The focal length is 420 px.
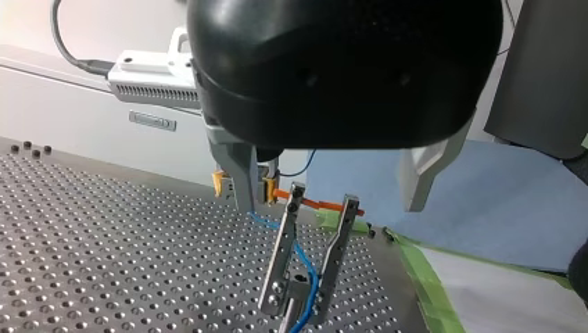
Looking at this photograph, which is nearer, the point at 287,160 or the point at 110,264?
the point at 110,264

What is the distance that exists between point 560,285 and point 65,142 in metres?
1.119

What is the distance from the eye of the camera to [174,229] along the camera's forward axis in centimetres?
48.9

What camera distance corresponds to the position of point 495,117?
1250 millimetres

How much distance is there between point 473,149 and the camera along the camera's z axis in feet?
3.513

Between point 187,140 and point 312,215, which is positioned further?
point 187,140

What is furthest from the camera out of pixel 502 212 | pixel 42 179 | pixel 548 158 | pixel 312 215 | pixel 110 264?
pixel 548 158

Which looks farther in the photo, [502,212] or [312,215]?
[502,212]

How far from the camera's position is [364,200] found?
2.660 ft

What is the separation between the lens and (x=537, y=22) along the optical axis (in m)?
1.120

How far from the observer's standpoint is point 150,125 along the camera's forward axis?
1075 millimetres

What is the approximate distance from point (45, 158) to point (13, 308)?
0.352m

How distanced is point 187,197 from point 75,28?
0.849 meters

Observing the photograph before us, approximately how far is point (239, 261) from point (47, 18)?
1113 mm

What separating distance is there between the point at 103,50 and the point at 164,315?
1.045 metres

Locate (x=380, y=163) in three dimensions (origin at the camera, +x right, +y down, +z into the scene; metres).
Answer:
(0.185, -0.037, 0.950)

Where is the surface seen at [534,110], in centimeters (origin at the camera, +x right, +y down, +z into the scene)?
(62.7, -18.4, 112.6)

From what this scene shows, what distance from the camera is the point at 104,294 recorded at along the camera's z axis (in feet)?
1.138

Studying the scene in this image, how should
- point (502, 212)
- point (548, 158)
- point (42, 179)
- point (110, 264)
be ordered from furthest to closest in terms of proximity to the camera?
point (548, 158) → point (502, 212) → point (42, 179) → point (110, 264)

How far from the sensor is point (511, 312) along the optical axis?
0.517 m

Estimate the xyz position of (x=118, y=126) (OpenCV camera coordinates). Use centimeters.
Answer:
(-45.7, -13.4, 107.2)

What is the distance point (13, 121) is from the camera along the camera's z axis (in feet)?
3.475

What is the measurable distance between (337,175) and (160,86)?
0.614 meters
